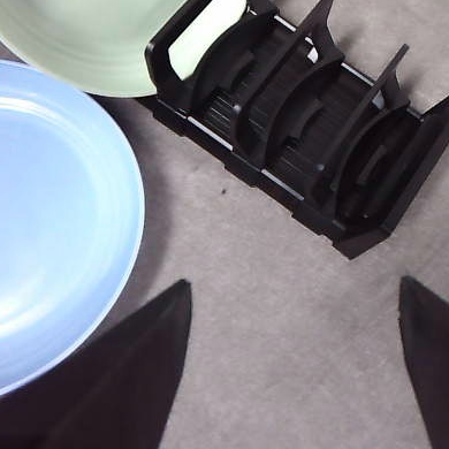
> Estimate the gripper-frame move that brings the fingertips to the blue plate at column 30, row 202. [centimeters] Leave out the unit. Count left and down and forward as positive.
[+16, +6, +19]
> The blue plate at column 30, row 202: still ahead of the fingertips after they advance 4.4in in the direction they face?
yep
